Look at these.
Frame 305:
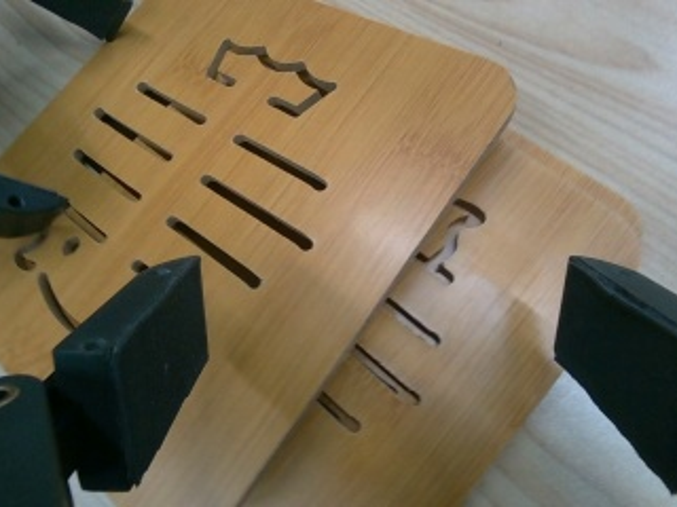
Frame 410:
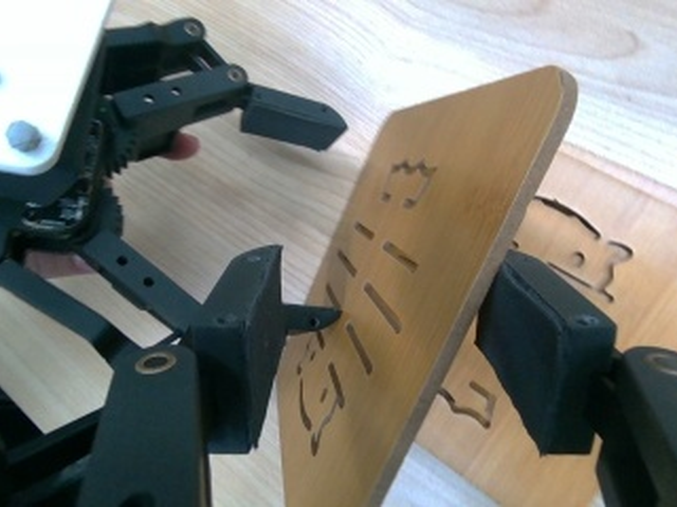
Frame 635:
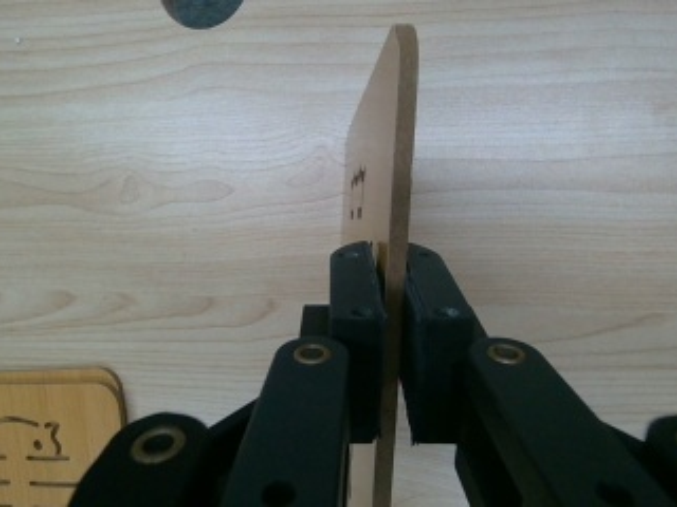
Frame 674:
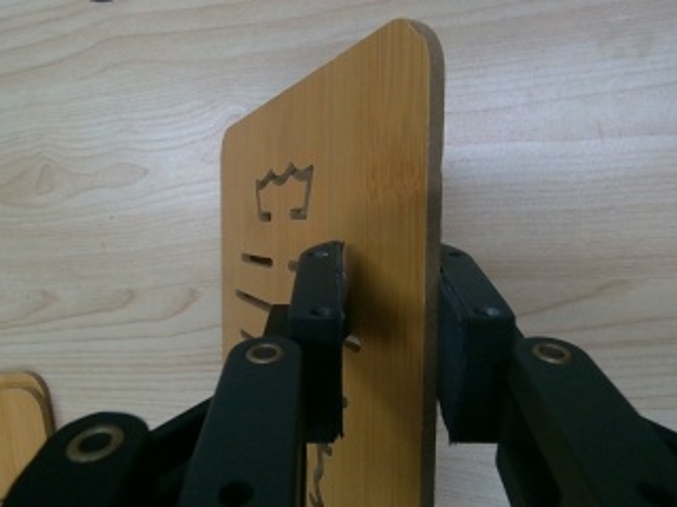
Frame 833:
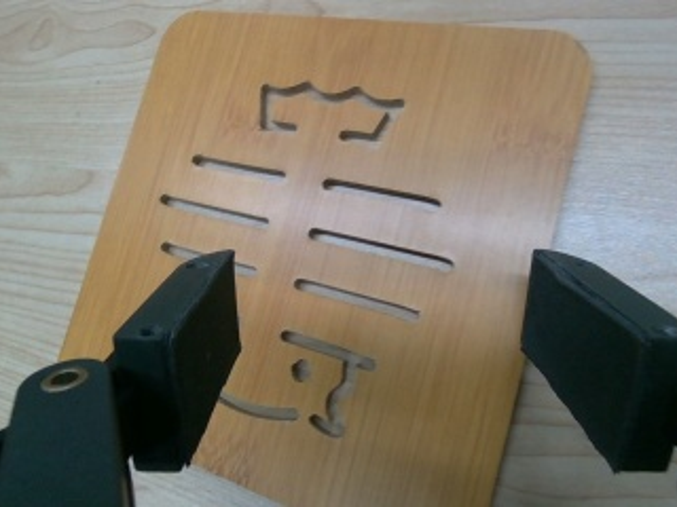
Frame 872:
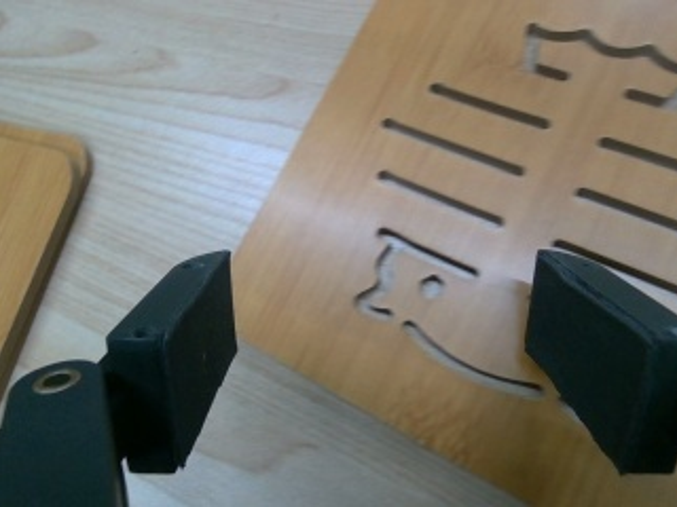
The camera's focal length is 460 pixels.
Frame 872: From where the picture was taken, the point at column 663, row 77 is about 12.0 cm away.
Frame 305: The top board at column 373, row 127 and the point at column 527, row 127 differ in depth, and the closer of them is the top board at column 373, row 127.
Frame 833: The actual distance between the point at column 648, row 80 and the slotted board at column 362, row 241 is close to 8.4 cm.
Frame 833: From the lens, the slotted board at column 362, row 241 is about 13.3 cm away.
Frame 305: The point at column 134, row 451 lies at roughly 6.4 cm from the camera.
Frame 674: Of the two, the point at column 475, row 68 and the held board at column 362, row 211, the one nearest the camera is the held board at column 362, row 211.
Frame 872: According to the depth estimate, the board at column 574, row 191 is 11.8 cm from the camera.
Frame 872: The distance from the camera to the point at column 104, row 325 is 14.2 cm.
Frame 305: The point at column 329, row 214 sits 10.5 cm from the camera.
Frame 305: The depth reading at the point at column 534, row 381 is 11.3 cm.
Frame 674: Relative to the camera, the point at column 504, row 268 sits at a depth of 18.0 cm.
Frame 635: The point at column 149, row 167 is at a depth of 24.2 cm.
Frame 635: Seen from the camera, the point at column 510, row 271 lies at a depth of 21.1 cm.
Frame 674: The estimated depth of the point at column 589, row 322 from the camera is 17.4 cm.
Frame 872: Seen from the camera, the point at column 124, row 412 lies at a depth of 6.8 cm.
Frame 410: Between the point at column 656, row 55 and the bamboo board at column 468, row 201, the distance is 15.0 cm.
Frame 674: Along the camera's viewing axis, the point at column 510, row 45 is 17.4 cm out.
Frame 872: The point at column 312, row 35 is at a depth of 15.0 cm.
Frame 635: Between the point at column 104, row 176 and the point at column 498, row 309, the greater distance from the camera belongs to the point at column 104, row 176.
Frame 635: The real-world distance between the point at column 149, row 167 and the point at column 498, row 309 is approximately 19.0 cm.
